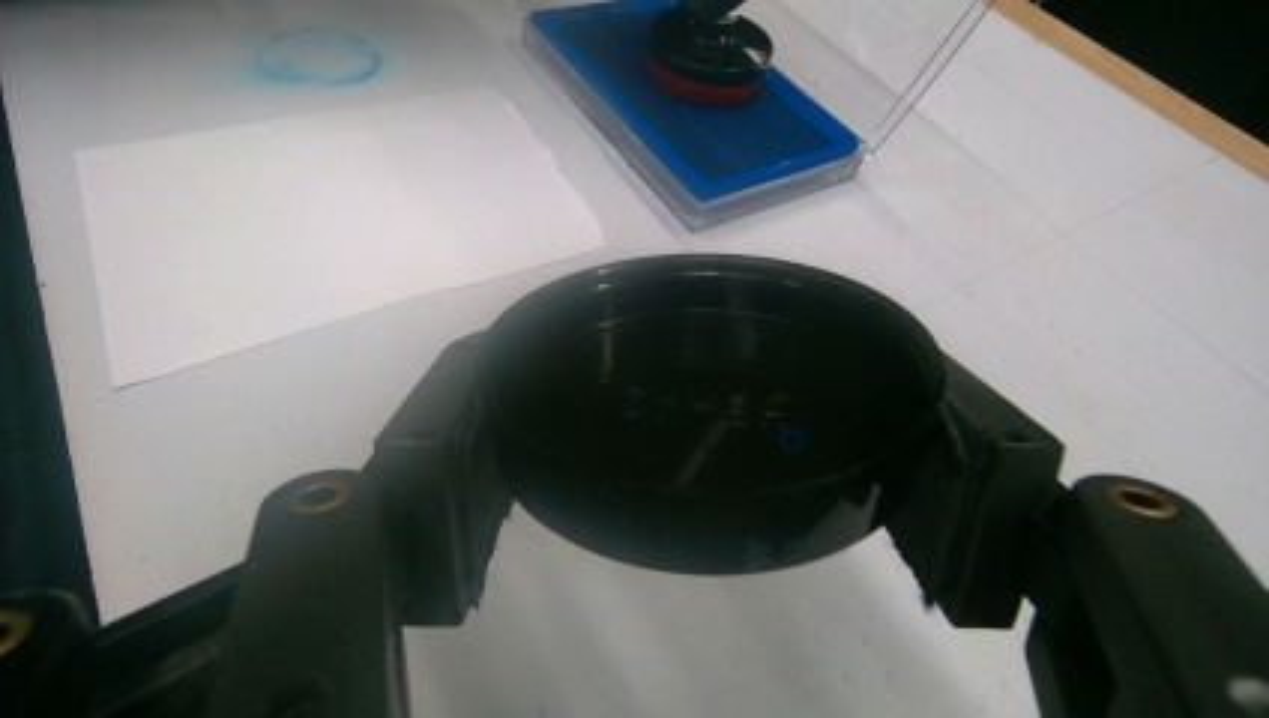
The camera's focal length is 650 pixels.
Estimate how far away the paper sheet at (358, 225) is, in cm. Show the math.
Real size ≈ 15.2 cm
Endpoints: (97, 268), (572, 191)
Apparent size = √((572 - 97)² + (268 - 191)²) = 481 px
Depth = focal length · real size / apparent size = 650 · 15.2 / 481 = 20.5 cm
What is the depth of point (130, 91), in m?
0.242
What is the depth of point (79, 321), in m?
0.183
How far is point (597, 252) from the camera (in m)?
0.229
